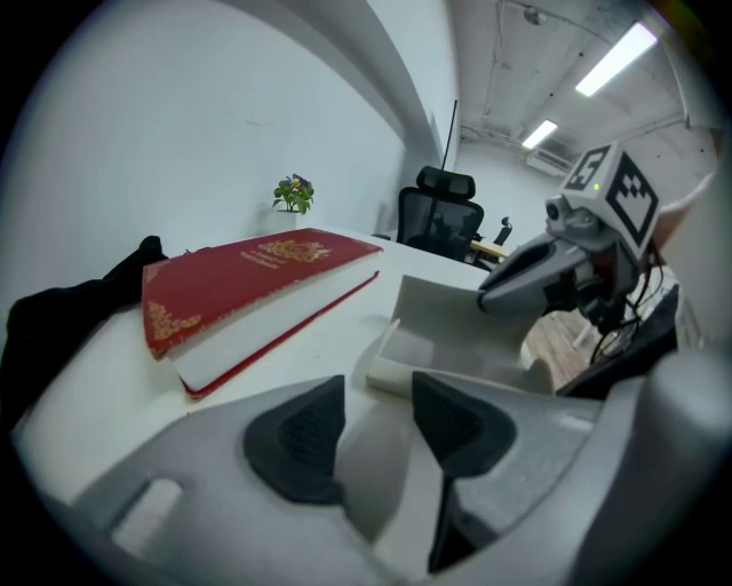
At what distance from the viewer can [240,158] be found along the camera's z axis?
27.2cm

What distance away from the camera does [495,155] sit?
2664 mm

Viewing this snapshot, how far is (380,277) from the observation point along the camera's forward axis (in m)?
0.281

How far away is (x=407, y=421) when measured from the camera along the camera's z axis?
0.302ft

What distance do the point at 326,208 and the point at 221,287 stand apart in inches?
23.22

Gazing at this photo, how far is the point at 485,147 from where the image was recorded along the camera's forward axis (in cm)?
270.0

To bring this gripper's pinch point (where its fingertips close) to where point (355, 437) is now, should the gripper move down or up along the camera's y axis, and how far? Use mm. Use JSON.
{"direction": "down", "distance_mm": 30}

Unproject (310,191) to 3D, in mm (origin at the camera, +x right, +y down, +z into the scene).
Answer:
(-151, -253, 391)

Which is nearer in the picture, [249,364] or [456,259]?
[249,364]

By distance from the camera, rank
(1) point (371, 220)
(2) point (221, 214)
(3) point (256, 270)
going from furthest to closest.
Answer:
(1) point (371, 220), (2) point (221, 214), (3) point (256, 270)

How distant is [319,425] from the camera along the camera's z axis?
2.65 inches

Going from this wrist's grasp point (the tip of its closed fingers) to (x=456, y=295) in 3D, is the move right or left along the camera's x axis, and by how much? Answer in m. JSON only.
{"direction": "right", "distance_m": 0.073}

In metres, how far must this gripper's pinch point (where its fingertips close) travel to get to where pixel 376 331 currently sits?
0.059

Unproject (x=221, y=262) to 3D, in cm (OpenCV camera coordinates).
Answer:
(-15.2, -2.9, 14.4)

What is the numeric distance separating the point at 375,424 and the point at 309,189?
471 millimetres

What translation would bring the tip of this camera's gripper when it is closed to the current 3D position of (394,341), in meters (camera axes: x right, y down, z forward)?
(0.014, -0.006, 0.045)

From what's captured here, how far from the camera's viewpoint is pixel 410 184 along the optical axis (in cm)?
133.6

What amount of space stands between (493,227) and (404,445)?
14.477 feet

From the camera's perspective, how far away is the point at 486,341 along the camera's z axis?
5.82 inches

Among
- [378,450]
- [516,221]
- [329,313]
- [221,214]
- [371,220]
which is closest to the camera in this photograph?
[378,450]

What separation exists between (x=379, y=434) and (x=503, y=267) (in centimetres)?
19.6

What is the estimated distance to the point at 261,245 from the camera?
0.208 meters

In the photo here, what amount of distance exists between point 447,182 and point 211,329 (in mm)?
1135

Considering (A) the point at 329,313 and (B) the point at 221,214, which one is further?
(B) the point at 221,214

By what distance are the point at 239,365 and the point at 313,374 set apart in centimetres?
5.5

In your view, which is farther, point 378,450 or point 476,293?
point 476,293

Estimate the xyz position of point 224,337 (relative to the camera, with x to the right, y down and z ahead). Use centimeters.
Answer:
(-9.1, 2.9, 8.7)
